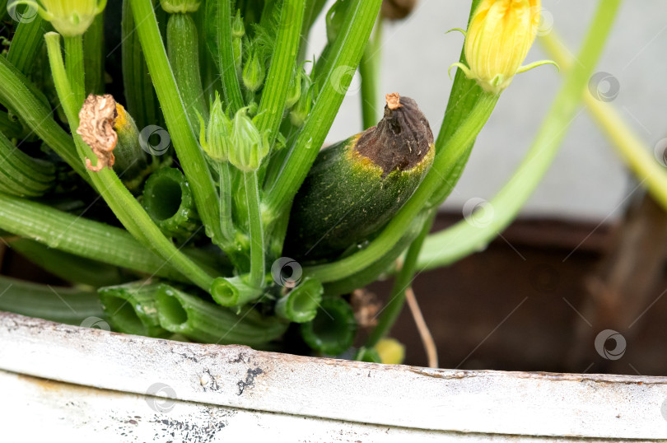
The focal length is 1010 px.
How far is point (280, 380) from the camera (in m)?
0.628
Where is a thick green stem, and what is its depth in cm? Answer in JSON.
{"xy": [111, 179], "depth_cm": 63.3}
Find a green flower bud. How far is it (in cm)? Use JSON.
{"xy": [216, 132], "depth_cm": 60.4}
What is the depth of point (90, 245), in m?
0.710
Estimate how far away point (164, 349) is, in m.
0.633
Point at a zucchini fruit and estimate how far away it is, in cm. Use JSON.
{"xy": [360, 183], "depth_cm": 68.0}
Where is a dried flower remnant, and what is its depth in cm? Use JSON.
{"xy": [99, 129], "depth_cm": 60.7}
